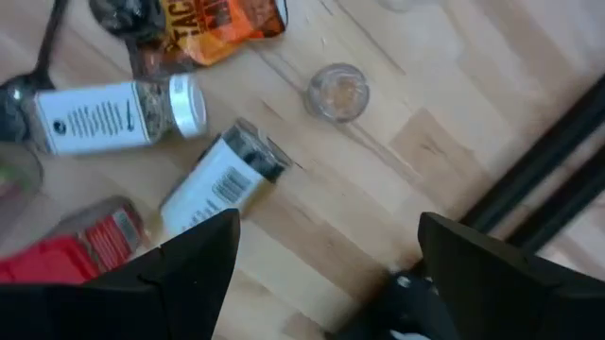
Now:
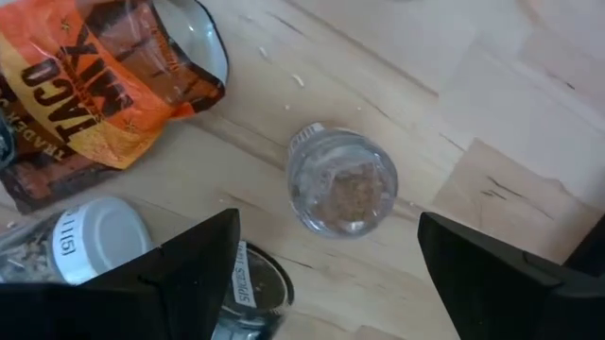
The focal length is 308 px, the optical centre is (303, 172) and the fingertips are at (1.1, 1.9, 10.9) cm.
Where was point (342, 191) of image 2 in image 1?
[339, 90]
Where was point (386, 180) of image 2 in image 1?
[363, 92]
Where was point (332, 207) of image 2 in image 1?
[332, 96]
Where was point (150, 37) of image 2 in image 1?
out of view
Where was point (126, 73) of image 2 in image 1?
[235, 3]
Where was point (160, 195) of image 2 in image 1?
[220, 91]
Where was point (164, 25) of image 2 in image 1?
out of view
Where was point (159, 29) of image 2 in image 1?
out of view
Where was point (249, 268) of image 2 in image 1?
[268, 144]
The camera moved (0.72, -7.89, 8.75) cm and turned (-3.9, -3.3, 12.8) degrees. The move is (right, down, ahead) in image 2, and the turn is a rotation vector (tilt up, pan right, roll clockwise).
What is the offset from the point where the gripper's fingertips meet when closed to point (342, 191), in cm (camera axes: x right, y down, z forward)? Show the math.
Same point in image 1: (339, 90)
Lens distortion: small
Corrected for the turn = (339, 90) rotated by (3.9, 3.3, -12.8) degrees = (336, 58)
Parallax in y = 58 - 191 = -133 px
Pixels from centre = 58 - 172 = -114 px
Depth = (focal length * move down - pixels from centre * move ahead) / parallax = (308 * (-7.89) - (-114) * 8.75) / (-133) = (-2430.12 - (-997.5)) / (-133) = -1432.62 / (-133) = 10.8 cm
Right of the camera = (x - centre x) * depth / focal length = (342 - 303) * 10.8 / 308 = 1.4 cm
Down from the camera = (y - centre y) * depth / focal length = (191 - 172) * 10.8 / 308 = 0.7 cm
From the fingertips = (right, down, depth) - fingertips = (1.4, 0.7, 10.8) - (1.1, 1.9, 10.9) = (0.3, -1.2, -0.1) cm
Between the fingers? maybe
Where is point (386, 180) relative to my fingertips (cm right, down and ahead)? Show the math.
Same point in image 1: (363, 92)
Lens distortion: small
Corrected for the turn = (363, 92) rotated by (3.9, 3.3, -12.8) degrees = (361, 54)
Parallax in y = 54 - 180 = -126 px
Pixels from centre = 54 - 172 = -118 px
Depth = (focal length * move down - pixels from centre * move ahead) / parallax = (308 * (-7.89) - (-118) * 8.75) / (-126) = (-2430.12 - (-1032.5)) / (-126) = -1397.62 / (-126) = 11.1 cm
Right of the camera = (x - centre x) * depth / focal length = (386 - 303) * 11.1 / 308 = 3.0 cm
Down from the camera = (y - centre y) * depth / focal length = (180 - 172) * 11.1 / 308 = 0.3 cm
From the fingertips = (right, down, depth) - fingertips = (3.0, 0.3, 11.1) - (1.1, 1.9, 10.9) = (1.9, -1.6, 0.2) cm
Between the fingers? maybe
